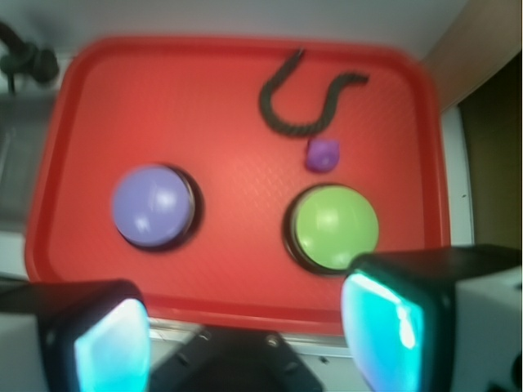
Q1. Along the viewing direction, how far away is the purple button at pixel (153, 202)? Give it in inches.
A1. That's 9.3 inches.

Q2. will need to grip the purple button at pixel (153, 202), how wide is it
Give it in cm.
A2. I'd estimate 7.2 centimetres.

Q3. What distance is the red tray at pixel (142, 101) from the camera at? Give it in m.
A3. 0.286 metres.

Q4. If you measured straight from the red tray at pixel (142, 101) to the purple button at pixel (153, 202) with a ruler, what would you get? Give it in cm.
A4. Just about 12.2 centimetres.

